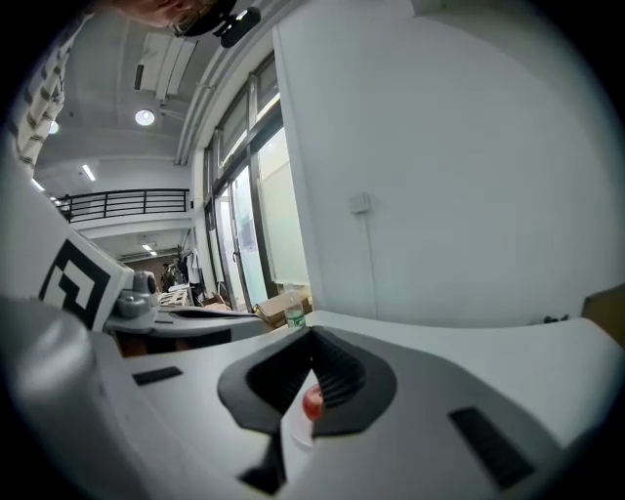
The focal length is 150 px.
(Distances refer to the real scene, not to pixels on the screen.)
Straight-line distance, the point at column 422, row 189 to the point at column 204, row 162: 486.8 centimeters.
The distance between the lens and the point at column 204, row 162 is 313.5 centimeters.
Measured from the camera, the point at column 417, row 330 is 40.1 centimeters away.
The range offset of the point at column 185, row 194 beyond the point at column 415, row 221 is 303.2 centimeters.
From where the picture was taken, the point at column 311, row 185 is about 78.3 centimeters away.
